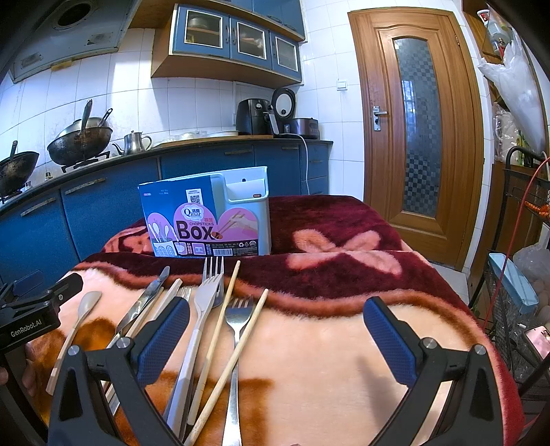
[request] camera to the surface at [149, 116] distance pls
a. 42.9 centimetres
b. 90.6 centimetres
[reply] b
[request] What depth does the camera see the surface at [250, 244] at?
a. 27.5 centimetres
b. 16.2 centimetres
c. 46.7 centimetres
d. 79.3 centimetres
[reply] a
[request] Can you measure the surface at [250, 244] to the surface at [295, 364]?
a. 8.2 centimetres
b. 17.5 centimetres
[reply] b
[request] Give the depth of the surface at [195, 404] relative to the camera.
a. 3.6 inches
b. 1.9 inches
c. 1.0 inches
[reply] a
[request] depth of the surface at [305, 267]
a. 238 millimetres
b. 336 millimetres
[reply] a
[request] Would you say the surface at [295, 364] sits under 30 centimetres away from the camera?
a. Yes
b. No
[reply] a
